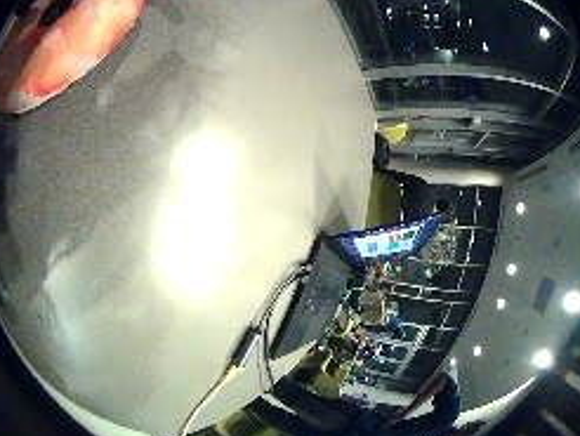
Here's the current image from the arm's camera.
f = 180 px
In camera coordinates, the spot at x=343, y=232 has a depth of 49.0 centimetres.
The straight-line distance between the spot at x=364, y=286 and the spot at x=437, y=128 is 327.2 centimetres.
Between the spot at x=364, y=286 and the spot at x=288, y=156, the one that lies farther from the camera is the spot at x=364, y=286.
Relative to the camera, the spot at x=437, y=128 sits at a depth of 222.9 centimetres.
